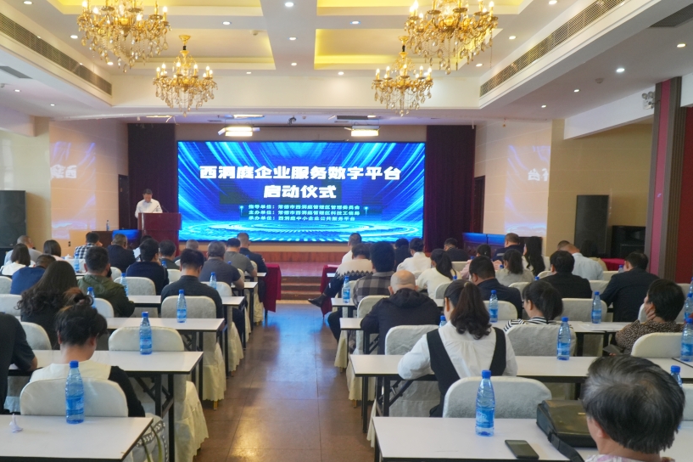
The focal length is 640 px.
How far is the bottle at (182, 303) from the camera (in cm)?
456.5
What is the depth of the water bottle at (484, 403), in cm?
230.7
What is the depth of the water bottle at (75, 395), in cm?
239.1
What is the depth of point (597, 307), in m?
4.735
